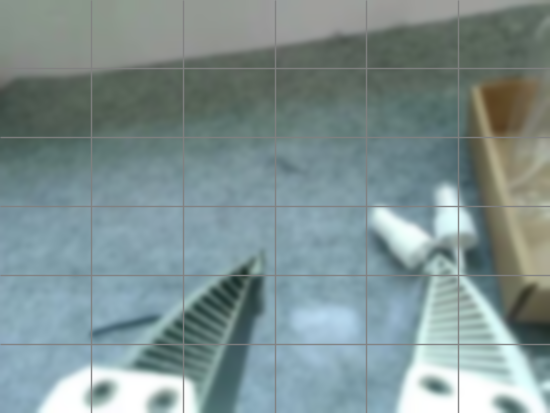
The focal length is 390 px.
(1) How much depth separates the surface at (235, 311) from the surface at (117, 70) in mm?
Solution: 364 millimeters.
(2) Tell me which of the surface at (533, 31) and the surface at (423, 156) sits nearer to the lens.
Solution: The surface at (423, 156).
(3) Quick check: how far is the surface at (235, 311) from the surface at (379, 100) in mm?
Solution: 275 millimeters.
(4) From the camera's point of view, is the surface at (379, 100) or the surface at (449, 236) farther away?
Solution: The surface at (379, 100).
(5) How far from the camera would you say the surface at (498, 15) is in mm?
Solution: 369 millimeters.
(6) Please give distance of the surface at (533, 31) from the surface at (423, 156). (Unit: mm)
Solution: 180 millimeters.
